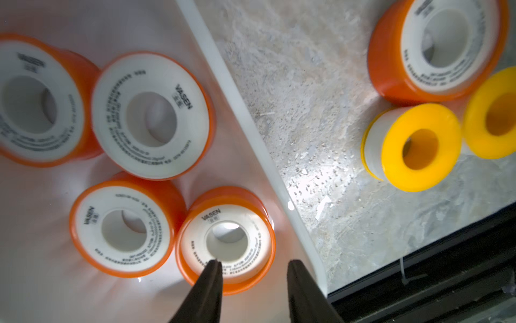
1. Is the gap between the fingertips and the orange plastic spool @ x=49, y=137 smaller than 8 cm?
No.
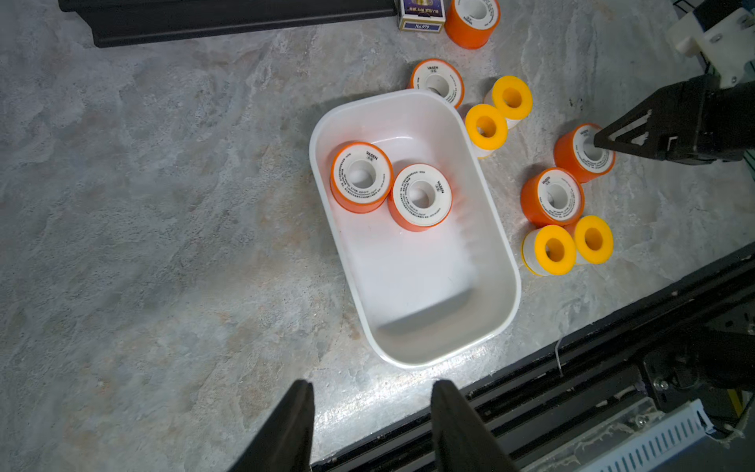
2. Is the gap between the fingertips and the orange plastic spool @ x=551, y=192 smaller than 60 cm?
Yes.
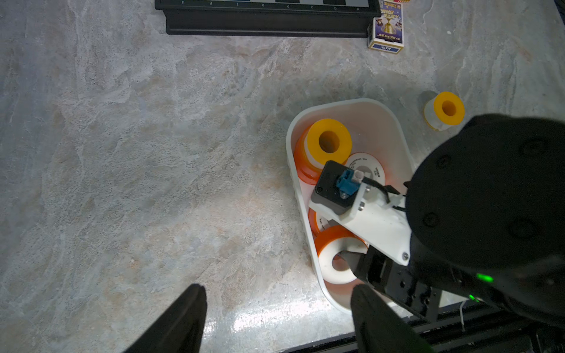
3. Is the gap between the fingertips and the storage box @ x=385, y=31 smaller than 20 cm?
No.
